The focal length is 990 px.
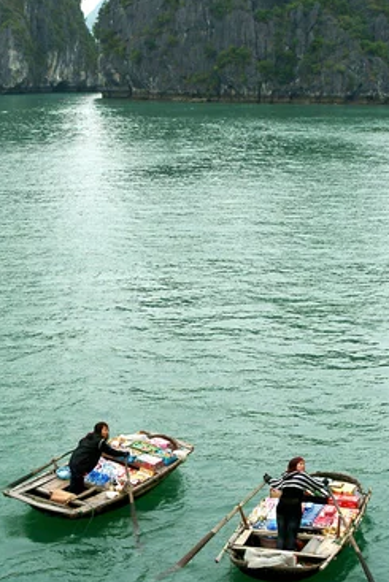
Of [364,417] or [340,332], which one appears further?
[340,332]

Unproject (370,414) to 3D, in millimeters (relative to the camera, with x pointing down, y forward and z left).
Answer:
(2897, 23425, -4134)

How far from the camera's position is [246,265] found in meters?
38.1

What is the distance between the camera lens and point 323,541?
16903 millimetres

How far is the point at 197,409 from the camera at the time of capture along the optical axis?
77.6ft

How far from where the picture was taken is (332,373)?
26.0 metres

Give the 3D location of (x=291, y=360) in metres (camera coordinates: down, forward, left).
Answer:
(1.88, 26.95, -2.62)

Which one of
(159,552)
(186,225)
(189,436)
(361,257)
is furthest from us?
(186,225)

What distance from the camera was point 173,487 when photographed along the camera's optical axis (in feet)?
65.1

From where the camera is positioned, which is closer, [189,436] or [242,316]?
[189,436]

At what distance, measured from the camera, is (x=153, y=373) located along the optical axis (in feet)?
85.8

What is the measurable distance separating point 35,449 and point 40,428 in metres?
1.13

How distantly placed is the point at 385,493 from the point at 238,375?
7.05 m

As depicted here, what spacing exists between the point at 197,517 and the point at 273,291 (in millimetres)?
16313

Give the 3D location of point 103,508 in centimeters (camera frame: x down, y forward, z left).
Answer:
(394, 1824, 164)

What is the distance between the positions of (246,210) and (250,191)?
24.7 feet

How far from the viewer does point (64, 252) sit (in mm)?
40899

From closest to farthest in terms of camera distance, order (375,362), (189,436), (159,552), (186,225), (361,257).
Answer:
(159,552) → (189,436) → (375,362) → (361,257) → (186,225)

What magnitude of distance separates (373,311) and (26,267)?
44.9 ft

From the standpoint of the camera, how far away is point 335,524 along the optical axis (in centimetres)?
1750

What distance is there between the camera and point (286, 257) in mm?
39701

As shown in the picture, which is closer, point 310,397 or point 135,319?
point 310,397

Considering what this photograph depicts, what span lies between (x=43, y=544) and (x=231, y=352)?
10958 millimetres
